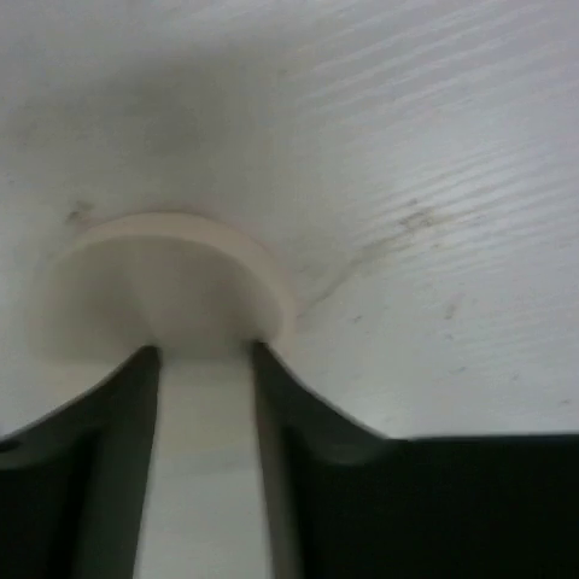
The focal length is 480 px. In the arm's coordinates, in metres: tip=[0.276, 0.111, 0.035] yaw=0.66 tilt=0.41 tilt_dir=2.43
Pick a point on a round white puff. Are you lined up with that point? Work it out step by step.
Round white puff: pixel (165, 284)
Going straight down, the gripper lands at: (209, 335)
Offset right in the picture ~ -0.013 m
Offset up in the picture ~ 0.019 m
Picture right, in the arm's axes = (cos(yaw), sin(yaw)) = (cos(0.66), sin(0.66)) = (0.790, 0.613)
Picture up, in the arm's axes = (-sin(yaw), cos(yaw)) = (-0.613, 0.790)
Move = offset right * picture right + offset up * picture up = -0.013 * (0.790, 0.613) + 0.019 * (-0.613, 0.790) = (-0.022, 0.007) m
Goal = tip + move = (0.276, 0.111) + (-0.022, 0.007) = (0.254, 0.118) m
Distance to move = sqrt((-0.022)**2 + 0.007**2) = 0.023 m
Lined up (within 0.02 m)? 0.023 >= 0.02, so no
